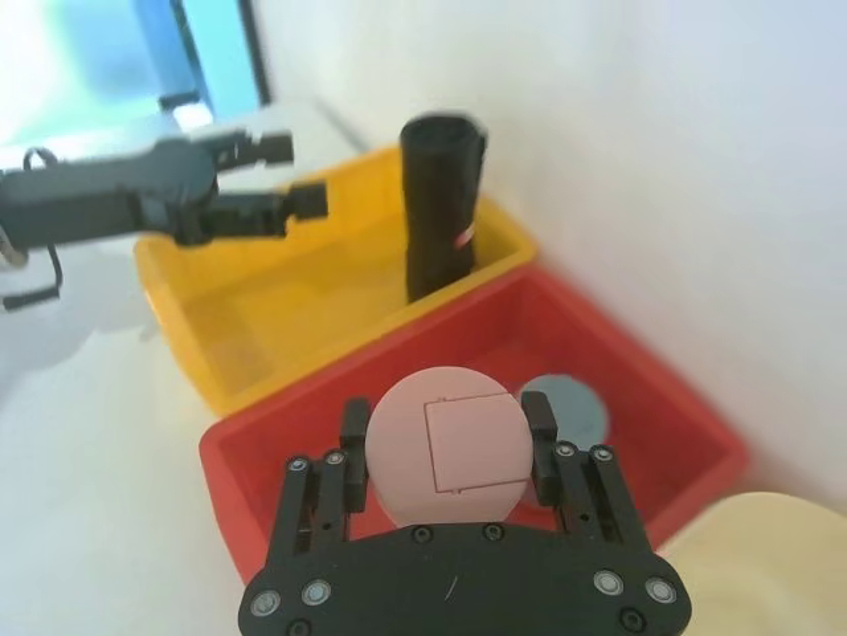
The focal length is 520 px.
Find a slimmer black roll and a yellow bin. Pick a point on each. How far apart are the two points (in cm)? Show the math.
Slimmer black roll: pixel (442, 145), depth ≈ 28.8 cm
Yellow bin: pixel (254, 314), depth ≈ 41.4 cm
Offset in the image plane ≈ 17.3 cm
Depth offset = 41.4 - 28.8 = 12.6 cm
Distance = sqrt(offset in the image plane^2 + depth offset^2) = sqrt(17.3^2 + 12.6^2) = 21.4 cm
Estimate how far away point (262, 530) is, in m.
0.244
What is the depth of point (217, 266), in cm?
41.6
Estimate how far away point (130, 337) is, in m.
0.398
